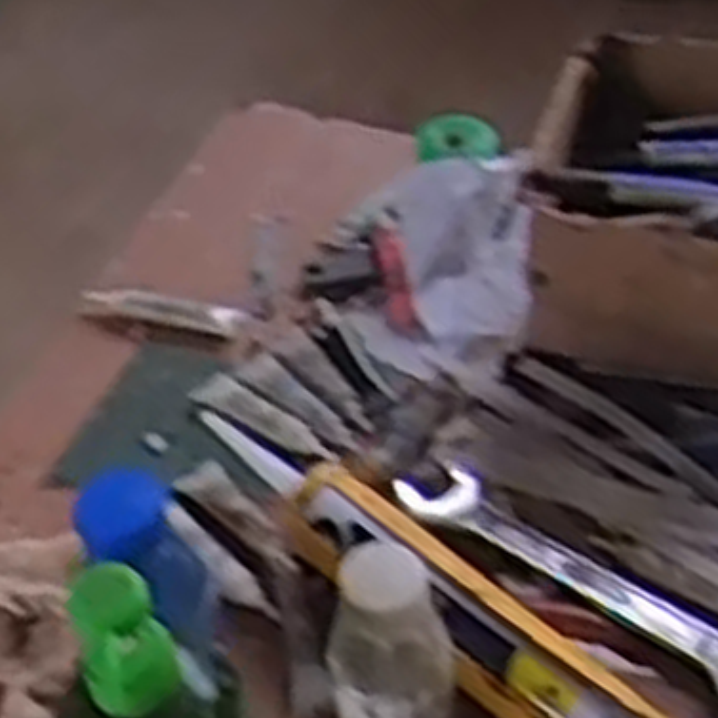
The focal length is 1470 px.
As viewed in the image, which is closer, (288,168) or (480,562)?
(480,562)

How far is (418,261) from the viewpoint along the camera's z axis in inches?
40.94

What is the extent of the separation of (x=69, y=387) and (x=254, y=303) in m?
0.137

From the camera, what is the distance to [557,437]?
36.30 inches

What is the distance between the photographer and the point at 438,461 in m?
0.906

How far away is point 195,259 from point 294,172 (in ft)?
0.402

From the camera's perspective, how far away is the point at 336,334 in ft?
3.318

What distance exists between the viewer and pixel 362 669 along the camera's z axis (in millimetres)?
716

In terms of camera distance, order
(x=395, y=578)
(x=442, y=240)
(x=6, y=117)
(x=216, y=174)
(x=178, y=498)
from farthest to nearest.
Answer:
(x=6, y=117) > (x=216, y=174) > (x=442, y=240) > (x=178, y=498) > (x=395, y=578)

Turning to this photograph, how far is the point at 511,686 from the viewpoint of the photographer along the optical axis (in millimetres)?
769

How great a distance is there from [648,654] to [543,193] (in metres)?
0.272

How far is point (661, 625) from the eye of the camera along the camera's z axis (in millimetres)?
828

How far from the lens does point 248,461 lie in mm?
888

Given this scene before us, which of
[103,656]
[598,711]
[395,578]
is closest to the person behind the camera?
[103,656]

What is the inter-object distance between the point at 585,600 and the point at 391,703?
0.166 meters

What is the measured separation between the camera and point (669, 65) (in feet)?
3.405

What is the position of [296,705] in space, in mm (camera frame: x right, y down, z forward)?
(-33, 185, 811)

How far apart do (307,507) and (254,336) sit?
0.693ft

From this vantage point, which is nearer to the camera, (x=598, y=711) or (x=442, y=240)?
(x=598, y=711)

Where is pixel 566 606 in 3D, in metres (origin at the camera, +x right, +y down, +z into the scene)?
(0.118, 0.140, 0.839)

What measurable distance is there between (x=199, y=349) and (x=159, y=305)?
54mm

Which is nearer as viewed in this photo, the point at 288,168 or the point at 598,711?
the point at 598,711

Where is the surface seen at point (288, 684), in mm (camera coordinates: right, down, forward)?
(-37, 176, 819)
